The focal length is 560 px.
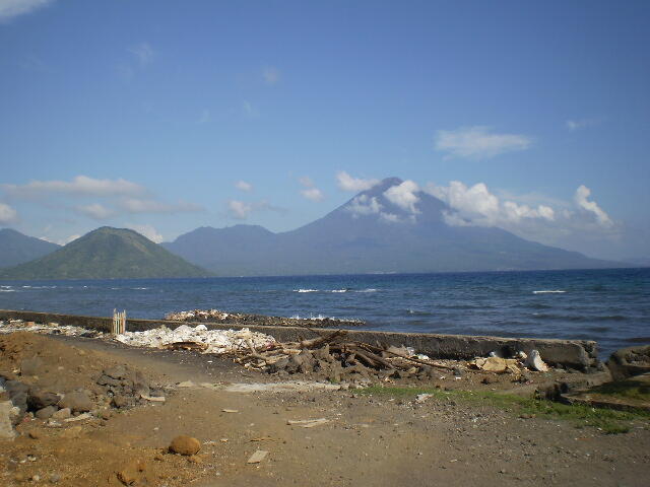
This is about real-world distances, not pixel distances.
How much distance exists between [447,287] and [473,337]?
4713cm

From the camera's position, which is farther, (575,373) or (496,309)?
(496,309)

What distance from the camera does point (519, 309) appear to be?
28250mm

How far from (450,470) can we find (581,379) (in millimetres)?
4419

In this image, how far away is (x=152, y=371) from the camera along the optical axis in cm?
1077

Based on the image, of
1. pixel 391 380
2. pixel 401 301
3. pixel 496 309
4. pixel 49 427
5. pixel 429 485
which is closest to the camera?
pixel 429 485

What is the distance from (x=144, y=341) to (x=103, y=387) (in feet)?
24.2

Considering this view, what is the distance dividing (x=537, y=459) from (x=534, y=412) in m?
1.73

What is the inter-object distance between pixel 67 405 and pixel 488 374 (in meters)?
7.10

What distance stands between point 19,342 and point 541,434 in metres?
8.18

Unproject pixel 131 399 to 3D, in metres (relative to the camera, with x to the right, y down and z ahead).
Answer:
(-2.75, 2.21, 7.88)

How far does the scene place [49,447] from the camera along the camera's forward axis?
18.5 feet

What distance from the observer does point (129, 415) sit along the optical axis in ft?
23.8

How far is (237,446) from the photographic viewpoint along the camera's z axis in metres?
5.88

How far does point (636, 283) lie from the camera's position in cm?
5266

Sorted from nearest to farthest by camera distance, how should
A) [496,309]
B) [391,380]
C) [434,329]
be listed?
1. [391,380]
2. [434,329]
3. [496,309]

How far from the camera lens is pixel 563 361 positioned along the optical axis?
11.3 meters

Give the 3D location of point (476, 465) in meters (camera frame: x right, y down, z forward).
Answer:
(1.43, 2.09, 5.24)

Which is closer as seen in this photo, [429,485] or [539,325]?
[429,485]

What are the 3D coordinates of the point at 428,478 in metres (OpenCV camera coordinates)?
(0.92, 2.11, 4.98)

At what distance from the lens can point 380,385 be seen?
961 cm

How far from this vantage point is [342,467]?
208 inches

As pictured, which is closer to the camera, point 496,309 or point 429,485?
point 429,485
